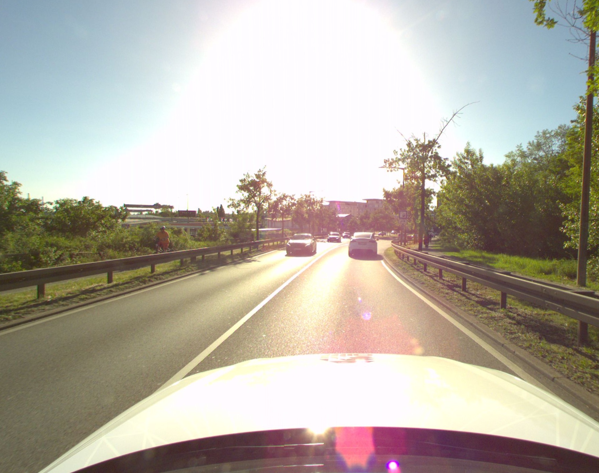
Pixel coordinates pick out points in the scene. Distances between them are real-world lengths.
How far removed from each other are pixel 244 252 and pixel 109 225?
776 cm

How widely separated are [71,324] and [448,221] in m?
28.1

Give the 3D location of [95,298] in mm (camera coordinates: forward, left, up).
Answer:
(7967, 4492, -1376)

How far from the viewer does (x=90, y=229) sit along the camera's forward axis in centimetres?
1631

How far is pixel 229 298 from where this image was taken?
7933 mm

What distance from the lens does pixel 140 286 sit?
9.64 meters

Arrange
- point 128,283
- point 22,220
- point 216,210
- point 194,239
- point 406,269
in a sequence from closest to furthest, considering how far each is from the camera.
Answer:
1. point 128,283
2. point 406,269
3. point 22,220
4. point 194,239
5. point 216,210

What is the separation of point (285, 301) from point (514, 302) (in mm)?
4868

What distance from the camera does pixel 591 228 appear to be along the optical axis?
8.80 meters

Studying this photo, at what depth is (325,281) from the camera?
10224mm

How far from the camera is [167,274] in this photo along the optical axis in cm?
1133

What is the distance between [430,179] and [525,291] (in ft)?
34.7

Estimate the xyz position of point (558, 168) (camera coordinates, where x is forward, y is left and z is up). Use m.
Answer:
(33.28, -29.82, 7.71)

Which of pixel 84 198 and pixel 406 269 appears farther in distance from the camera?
pixel 84 198

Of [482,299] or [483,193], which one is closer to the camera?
[482,299]

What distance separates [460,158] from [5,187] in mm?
25055

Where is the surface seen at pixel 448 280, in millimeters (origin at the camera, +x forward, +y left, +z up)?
(9223, -4527, -1312)

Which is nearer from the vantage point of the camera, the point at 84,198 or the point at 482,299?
the point at 482,299

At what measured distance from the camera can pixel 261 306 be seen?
6.90 meters

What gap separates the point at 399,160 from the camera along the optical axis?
1389 centimetres

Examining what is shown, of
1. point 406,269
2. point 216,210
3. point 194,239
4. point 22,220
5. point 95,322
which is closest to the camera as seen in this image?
point 95,322

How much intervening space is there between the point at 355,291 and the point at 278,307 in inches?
100

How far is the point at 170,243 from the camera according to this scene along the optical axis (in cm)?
1698
